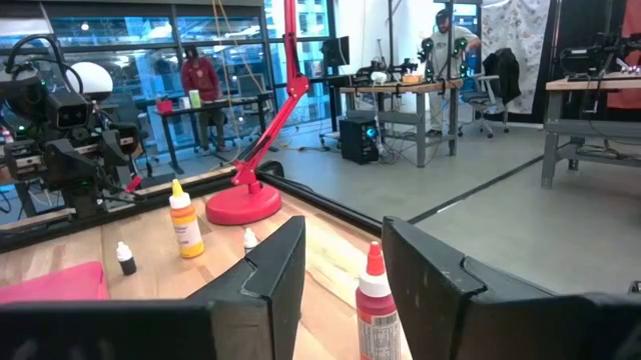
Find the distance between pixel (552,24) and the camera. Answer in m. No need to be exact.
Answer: 3.56 m
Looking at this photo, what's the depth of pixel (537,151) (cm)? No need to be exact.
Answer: 344 cm
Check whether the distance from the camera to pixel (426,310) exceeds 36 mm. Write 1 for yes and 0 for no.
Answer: 1
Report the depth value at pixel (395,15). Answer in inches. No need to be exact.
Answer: 155 in
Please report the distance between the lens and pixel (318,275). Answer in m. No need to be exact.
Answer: 0.42 m
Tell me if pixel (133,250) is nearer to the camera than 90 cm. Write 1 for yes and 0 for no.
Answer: 1
